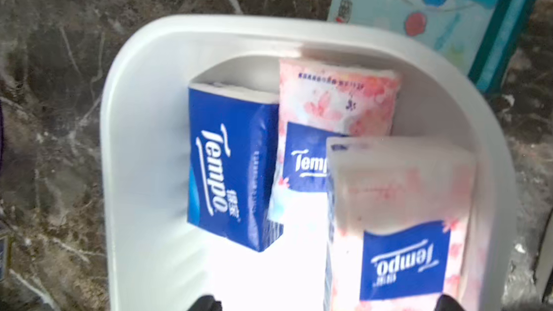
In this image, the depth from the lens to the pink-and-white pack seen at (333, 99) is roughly 136 millimetres.
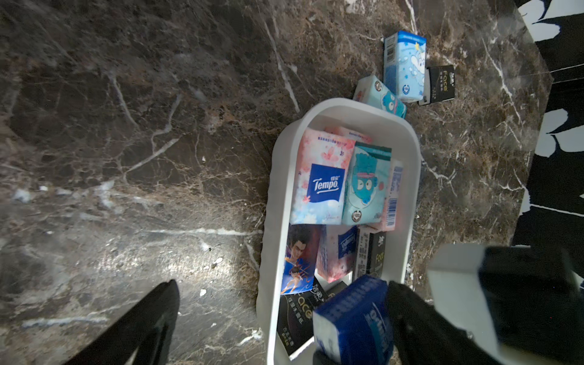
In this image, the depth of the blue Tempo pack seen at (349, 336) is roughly 114 millimetres.
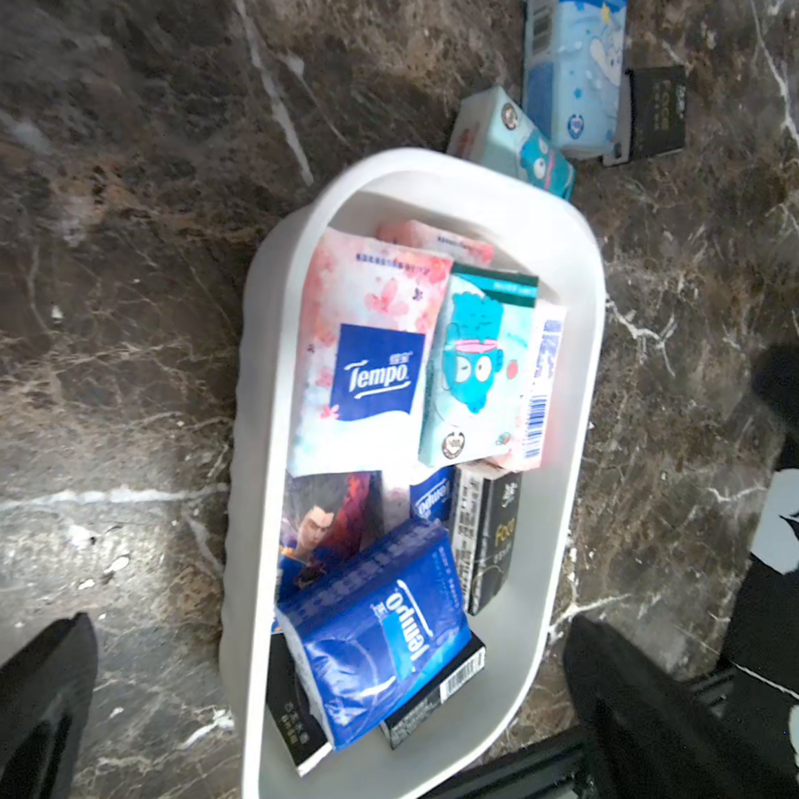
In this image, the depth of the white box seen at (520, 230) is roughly 198 millimetres.
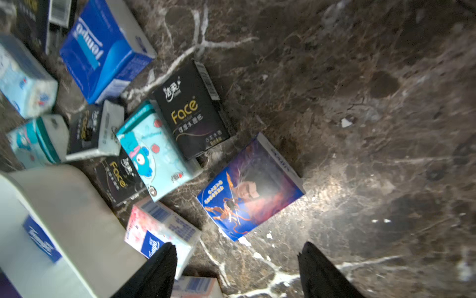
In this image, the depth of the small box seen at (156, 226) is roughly 170 millimetres.
